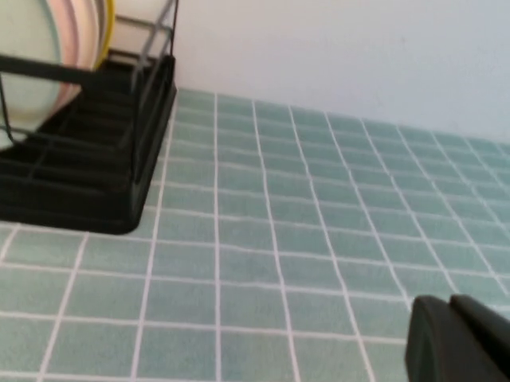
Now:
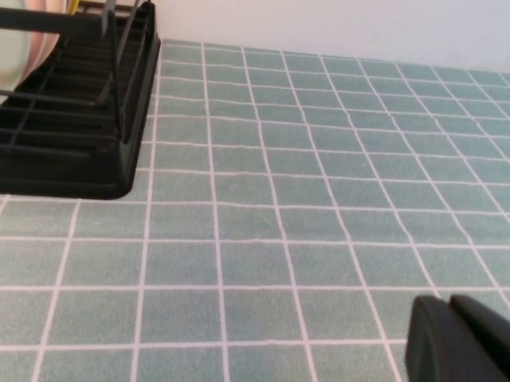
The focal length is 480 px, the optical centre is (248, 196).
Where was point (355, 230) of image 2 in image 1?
[351, 281]
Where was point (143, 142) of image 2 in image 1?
[153, 183]
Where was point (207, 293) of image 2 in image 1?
[205, 332]
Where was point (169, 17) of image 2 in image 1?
[185, 69]
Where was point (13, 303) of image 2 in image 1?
[17, 329]
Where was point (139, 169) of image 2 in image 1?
[146, 207]
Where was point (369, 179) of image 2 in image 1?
[367, 233]
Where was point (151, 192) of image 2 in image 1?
[156, 231]
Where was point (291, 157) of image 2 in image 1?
[293, 206]
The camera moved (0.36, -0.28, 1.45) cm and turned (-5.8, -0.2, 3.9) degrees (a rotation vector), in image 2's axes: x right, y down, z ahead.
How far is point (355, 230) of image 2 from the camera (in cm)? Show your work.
In image 1: (351, 281)
Lens distortion: small
Without the rotation = (351, 281) rotated by (5.8, 0.2, -3.9) degrees = (355, 225)
Shift in y = 225 - 230 = -5 px, too small to triangulate
Depth by eye: about 34.7 cm
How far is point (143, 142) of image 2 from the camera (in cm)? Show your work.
In image 1: (153, 183)
Lens distortion: small
Without the rotation = (153, 183) rotated by (5.8, 0.2, -3.9) degrees = (152, 141)
Shift in x = 152 - 143 = 9 px, too small to triangulate
Depth by eye: about 38.1 cm
